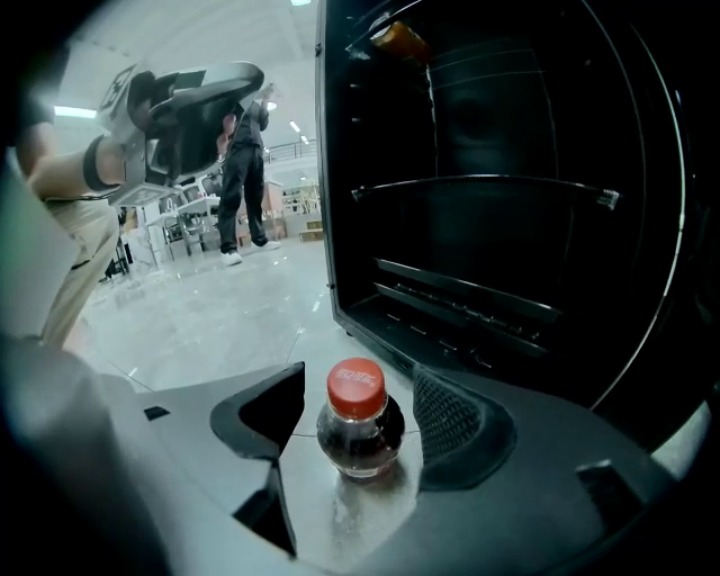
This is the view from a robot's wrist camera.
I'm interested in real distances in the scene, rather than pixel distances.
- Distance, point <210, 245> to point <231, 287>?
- 95.1 inches
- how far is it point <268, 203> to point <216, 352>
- 81.7 inches
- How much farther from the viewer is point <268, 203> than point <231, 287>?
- 47.4 inches
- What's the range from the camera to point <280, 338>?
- 12.3 inches
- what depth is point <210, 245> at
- 82.8 inches
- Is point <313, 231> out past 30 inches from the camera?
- yes
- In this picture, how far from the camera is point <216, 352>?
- 10.3 inches
